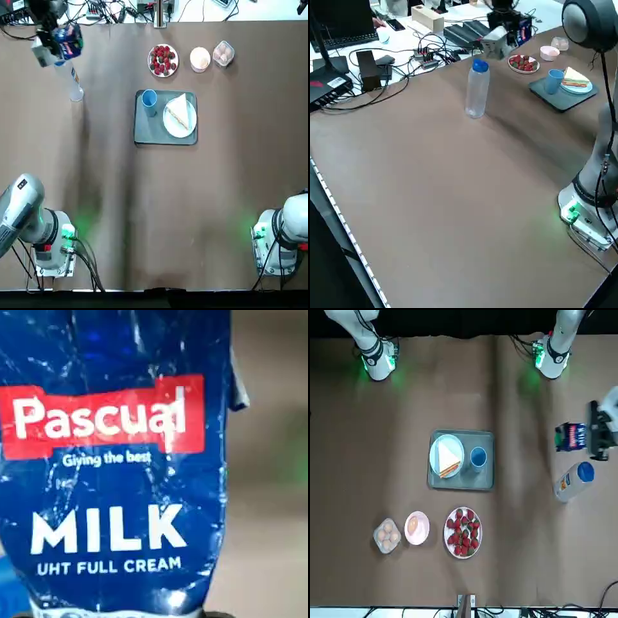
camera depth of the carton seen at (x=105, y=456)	3.4 inches
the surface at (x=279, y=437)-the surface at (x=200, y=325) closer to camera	the surface at (x=200, y=325)
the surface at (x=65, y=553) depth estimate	3.5 inches
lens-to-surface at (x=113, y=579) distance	3.5 inches
